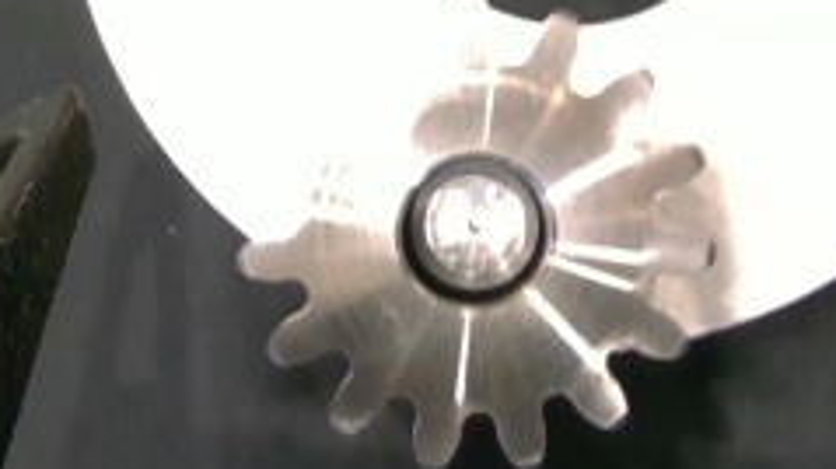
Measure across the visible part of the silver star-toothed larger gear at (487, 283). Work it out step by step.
Physical size ~ 4.4 cm
Endpoints: (334, 413), (652, 144)
Size in the image = sqrt((652 - 334)**2 + (413 - 144)**2) = 417 px
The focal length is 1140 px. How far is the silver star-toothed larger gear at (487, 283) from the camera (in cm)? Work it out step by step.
Depth = focal length * physical size / size in the image = 1140 * 4.4 / 417 = 12.0 cm
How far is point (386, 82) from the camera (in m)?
0.16
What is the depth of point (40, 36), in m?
0.16
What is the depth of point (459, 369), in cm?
11.8
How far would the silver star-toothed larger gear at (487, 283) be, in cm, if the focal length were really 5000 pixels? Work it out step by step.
Depth = focal length * physical size / size in the image = 5000 * 4.4 / 417 = 52.8 cm
